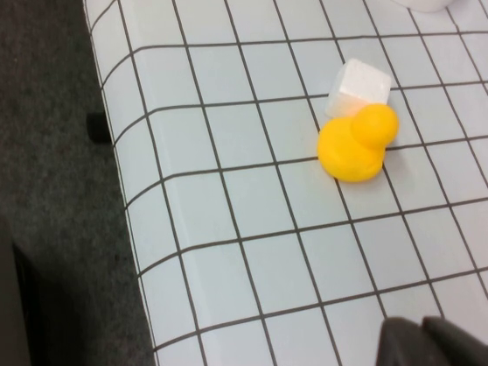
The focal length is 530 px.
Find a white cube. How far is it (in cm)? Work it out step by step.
Location: (360, 85)
Edges: (350, 116), (371, 66)
Size in the image = √((371 − 350)² + (116 − 66)²) = 54 px
True size ≈ 3.7 cm
Distance = focal length × true size ÷ size in the image = 530 × 3.7 ÷ 54 = 36.3 cm
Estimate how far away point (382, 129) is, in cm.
34.5
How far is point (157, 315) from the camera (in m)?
0.339
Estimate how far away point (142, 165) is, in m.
0.367
